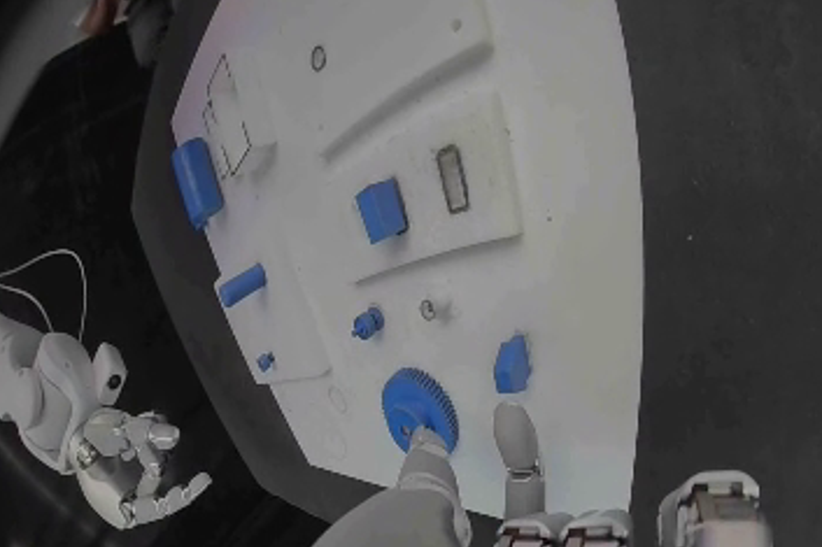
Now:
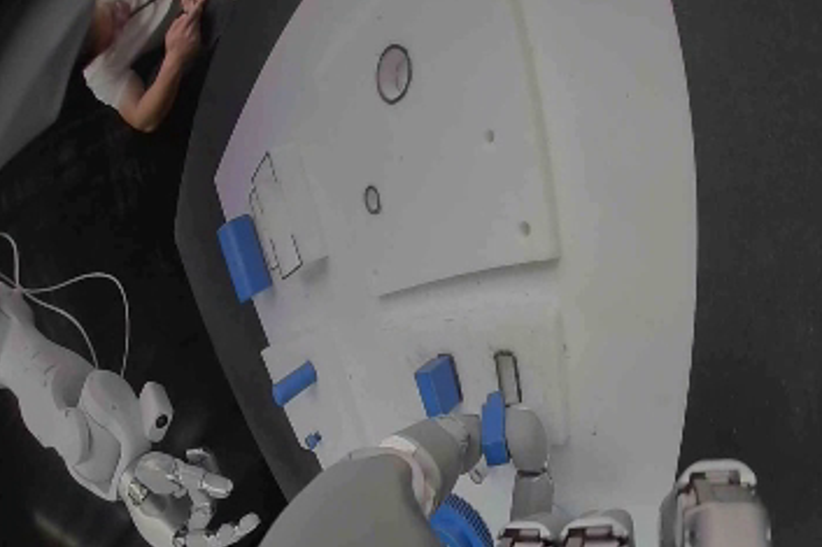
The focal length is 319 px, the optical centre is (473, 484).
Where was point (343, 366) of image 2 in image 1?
[292, 259]
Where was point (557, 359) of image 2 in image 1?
[499, 137]
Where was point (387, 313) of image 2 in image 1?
[333, 173]
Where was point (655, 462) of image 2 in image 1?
[617, 229]
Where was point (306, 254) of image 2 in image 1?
[255, 138]
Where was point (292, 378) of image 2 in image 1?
[238, 280]
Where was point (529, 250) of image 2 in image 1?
[462, 41]
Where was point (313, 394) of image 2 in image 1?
[262, 300]
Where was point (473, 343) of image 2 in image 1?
[415, 153]
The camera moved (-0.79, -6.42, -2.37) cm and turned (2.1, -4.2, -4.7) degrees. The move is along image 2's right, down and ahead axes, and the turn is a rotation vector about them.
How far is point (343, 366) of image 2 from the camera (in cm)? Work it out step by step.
In image 1: (292, 259)
Lens distortion: too large to triangulate
Depth: about 23.2 cm
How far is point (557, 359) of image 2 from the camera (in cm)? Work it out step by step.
In image 1: (499, 137)
Lens distortion: too large to triangulate
Depth: about 12.3 cm
